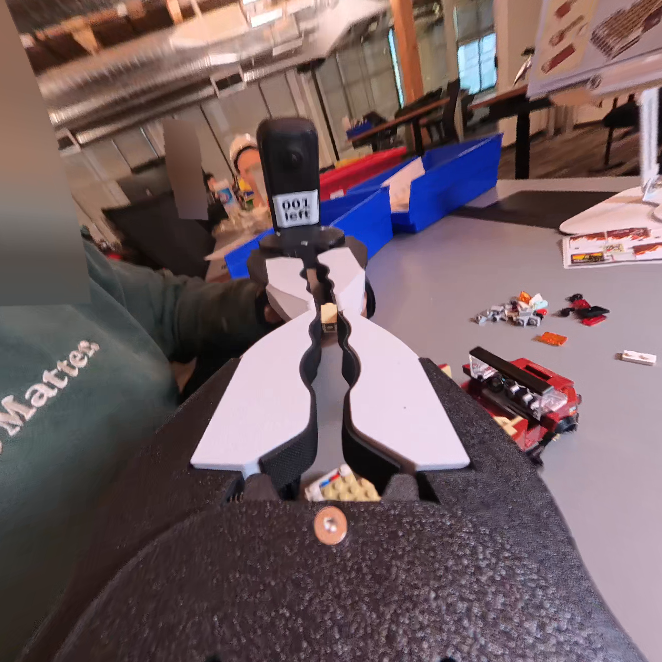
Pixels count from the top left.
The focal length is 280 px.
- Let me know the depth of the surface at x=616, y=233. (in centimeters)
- Around 32.8 centimeters
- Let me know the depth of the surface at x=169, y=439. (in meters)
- Around 0.069 meters
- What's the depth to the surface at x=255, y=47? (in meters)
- Around 4.594 meters
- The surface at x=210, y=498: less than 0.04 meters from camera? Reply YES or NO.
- NO
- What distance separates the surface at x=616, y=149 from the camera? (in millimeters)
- Around 2681 millimeters
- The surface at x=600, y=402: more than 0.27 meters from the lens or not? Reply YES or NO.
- NO
